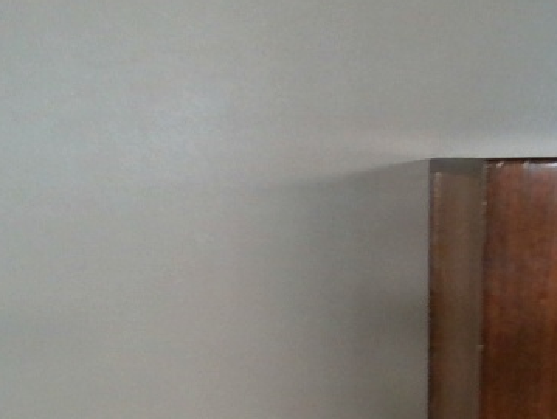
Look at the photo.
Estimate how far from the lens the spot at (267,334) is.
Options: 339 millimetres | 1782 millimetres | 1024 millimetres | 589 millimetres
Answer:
589 millimetres
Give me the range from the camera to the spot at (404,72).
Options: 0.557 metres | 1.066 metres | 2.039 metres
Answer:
0.557 metres
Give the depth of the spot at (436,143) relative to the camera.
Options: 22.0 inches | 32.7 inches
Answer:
22.0 inches
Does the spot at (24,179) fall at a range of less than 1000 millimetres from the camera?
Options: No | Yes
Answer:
Yes
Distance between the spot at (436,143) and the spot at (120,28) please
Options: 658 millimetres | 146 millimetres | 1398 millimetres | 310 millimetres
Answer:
310 millimetres
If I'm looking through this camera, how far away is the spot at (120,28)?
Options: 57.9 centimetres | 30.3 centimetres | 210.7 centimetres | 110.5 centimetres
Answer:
57.9 centimetres
